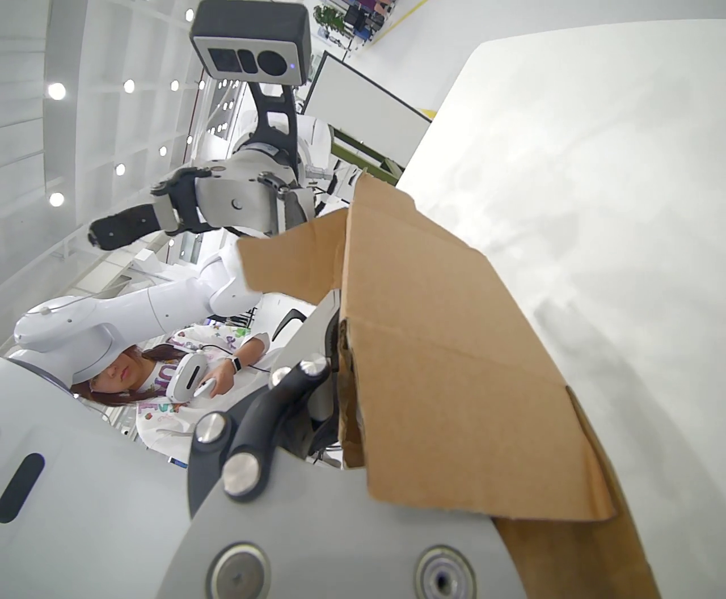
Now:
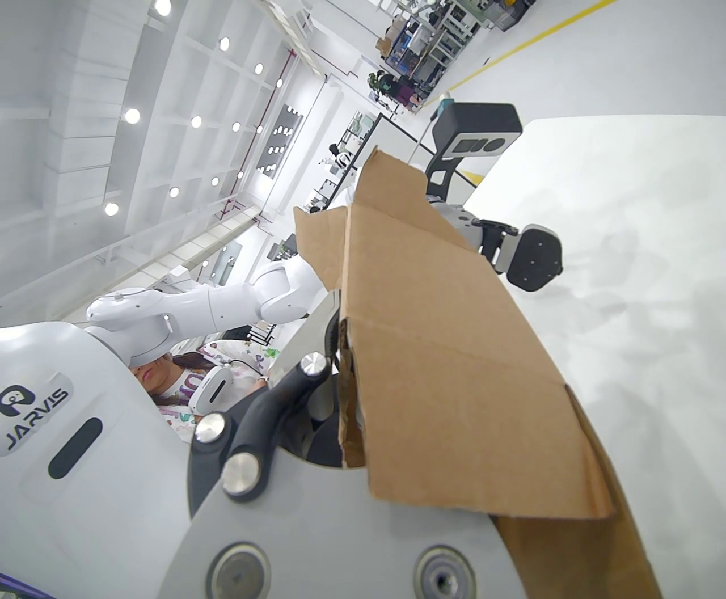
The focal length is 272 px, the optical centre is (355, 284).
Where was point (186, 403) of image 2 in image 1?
[163, 393]
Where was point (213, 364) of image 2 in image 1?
[184, 352]
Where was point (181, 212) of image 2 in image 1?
[133, 191]
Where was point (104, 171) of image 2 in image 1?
[39, 158]
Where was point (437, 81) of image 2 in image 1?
[388, 10]
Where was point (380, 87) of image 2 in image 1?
[328, 21]
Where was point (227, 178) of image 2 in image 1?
[175, 146]
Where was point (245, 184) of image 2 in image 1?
[197, 149]
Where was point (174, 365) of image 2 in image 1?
[145, 359]
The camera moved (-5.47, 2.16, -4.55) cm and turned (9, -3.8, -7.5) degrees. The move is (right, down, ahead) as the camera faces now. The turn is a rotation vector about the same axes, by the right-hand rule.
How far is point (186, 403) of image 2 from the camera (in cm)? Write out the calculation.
Match in image 1: (163, 393)
Lens distortion: too large to triangulate
Depth by eye ≈ 84.4 cm
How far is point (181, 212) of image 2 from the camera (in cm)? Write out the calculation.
Match in image 1: (133, 191)
Lens distortion: too large to triangulate
Depth by eye ≈ 577.3 cm
